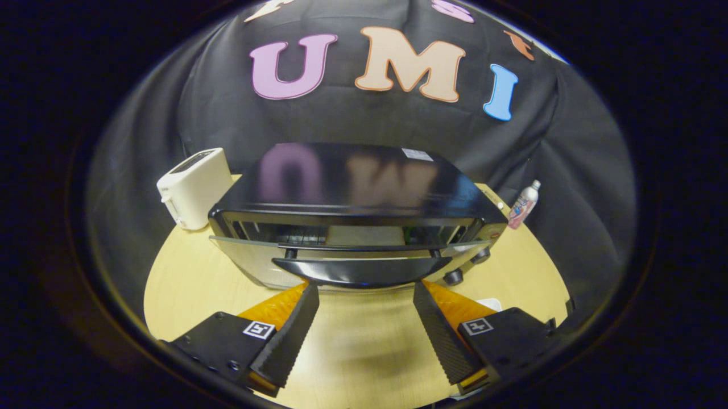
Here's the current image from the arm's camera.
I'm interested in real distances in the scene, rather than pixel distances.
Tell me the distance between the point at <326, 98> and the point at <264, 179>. about 18.3 inches
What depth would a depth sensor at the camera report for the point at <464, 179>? about 9.6 inches
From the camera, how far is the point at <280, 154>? about 9.8 inches
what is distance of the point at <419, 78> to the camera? about 16.6 inches
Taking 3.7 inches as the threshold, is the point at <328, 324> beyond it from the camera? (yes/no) yes
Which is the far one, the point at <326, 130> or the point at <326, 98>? the point at <326, 130>
